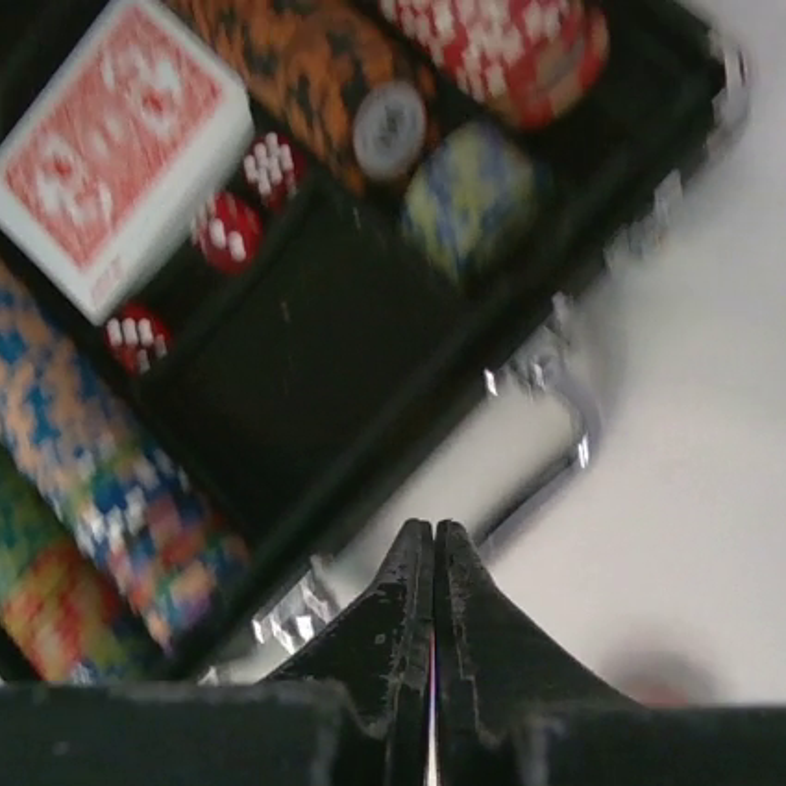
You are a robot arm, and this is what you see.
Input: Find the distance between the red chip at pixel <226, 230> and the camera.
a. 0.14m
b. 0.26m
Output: b.
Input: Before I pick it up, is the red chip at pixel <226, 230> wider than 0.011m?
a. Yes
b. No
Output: a.
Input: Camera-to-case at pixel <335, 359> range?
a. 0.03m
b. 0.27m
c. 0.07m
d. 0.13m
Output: b.
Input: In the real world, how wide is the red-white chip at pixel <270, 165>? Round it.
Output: 0.02m
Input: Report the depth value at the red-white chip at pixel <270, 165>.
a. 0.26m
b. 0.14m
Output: a.
